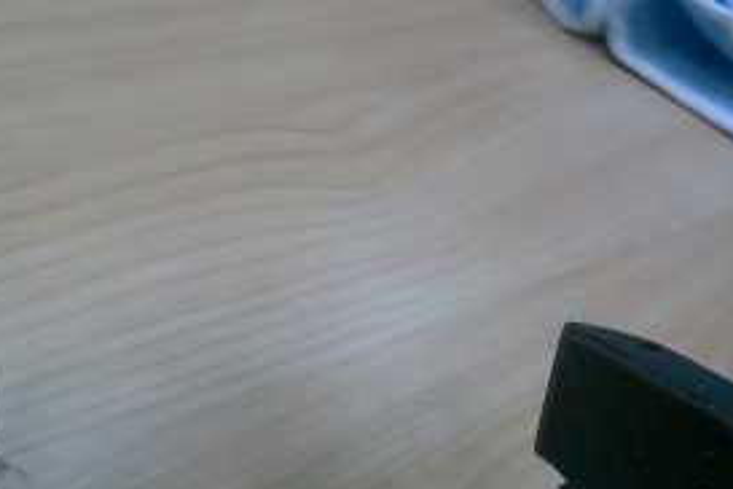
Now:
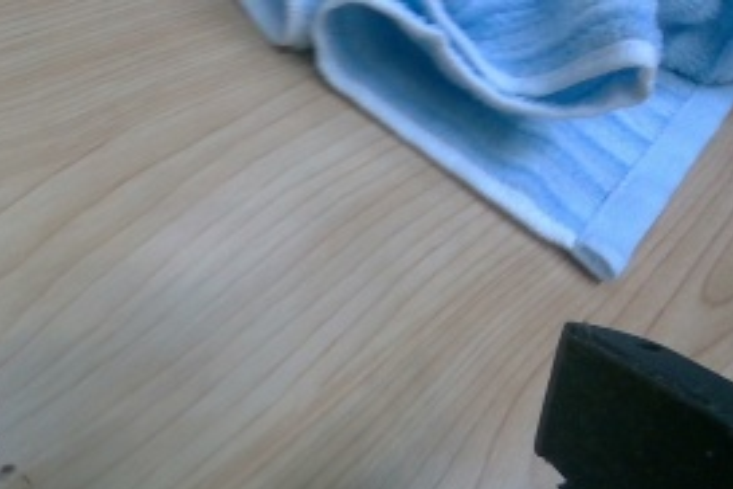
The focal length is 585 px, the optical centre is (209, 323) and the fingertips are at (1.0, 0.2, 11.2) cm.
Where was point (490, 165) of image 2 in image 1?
out of view
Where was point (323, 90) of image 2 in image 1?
[609, 64]
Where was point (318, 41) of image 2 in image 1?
[612, 24]
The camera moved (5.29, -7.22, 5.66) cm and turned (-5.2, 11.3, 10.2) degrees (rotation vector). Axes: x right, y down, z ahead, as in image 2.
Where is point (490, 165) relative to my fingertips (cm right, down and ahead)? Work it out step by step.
Same point in image 1: out of view, so can't triangulate
Depth by eye ≈ 17.6 cm
Right of the camera = (x − centre x) × depth / focal length = (490 − 209) × 17.6 / 585 = 8.5 cm
Down from the camera = (y − centre y) × depth / focal length = (165 − 323) × 17.6 / 585 = -4.8 cm
Offset = (right, down, depth) − fingertips = (8.5, -4.8, 17.6) − (1.0, 0.2, 11.2) = (7.5, -5.0, 6.4) cm
Is that point where the fingertips would close? no
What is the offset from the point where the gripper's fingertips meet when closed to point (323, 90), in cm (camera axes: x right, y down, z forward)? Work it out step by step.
Same point in image 1: (609, 64)
Lens distortion: small
With the camera's turn undone = (609, 64) rotated by (5.2, -11.3, -10.2) degrees = (421, -27)
Shift in y = -27 − 90 = -117 px
Pixels from centre = -27 − 323 = -350 px
Depth = (focal length × move down − pixels from centre × move ahead) / shift = (585 × (-7.22) − (-350) × 5.66) / (-117) = (-4223.7 − (-1981)) / (-117) = -2242.7 / (-117) = 19.2 cm
Right of the camera = (x − centre x) × depth / focal length = (323 − 209) × 19.2 / 585 = 3.7 cm
Down from the camera = (y − centre y) × depth / focal length = (90 − 323) × 19.2 / 585 = -7.6 cm
Offset = (right, down, depth) − fingertips = (3.7, -7.6, 19.2) − (1.0, 0.2, 11.2) = (2.7, -7.8, 8.0) cm
Is that point where the fingertips would close? no
